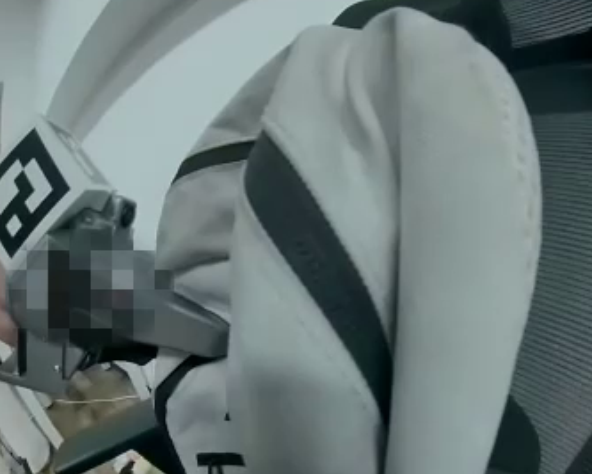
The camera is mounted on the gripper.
How far is the spot at pixel (555,158) from me, looking through this camera? (in mm)
Answer: about 163 millimetres
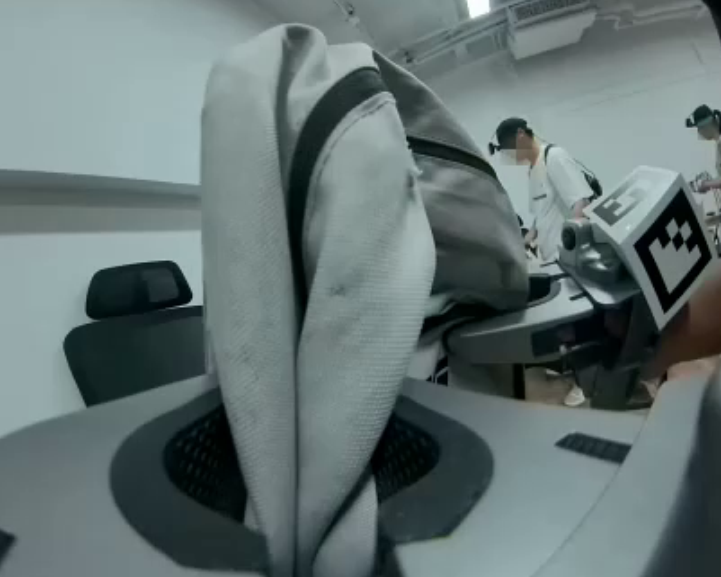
How far is the spot at pixel (62,88) from me, looking through this camera? (in mm)
Answer: about 352 millimetres
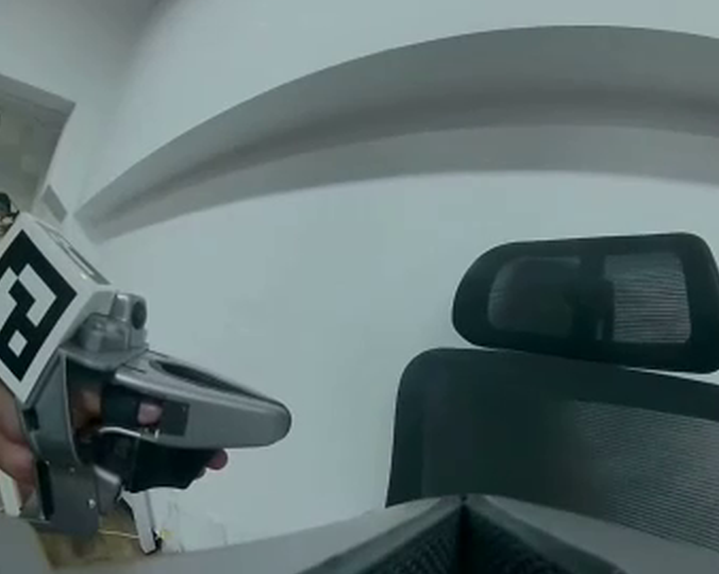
How far is the spot at pixel (205,511) from me, looking through this camera? (in mm)
Answer: about 882 millimetres
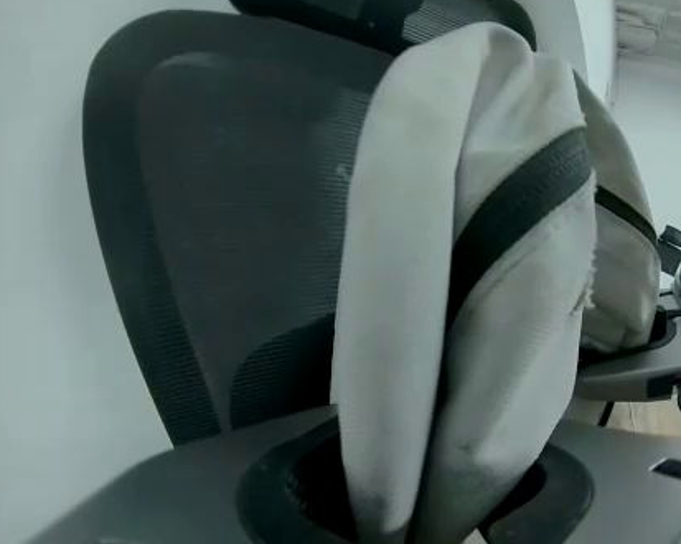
How far is the spot at pixel (322,216) from me, looking through this camera? (in mm)
Answer: about 262 millimetres
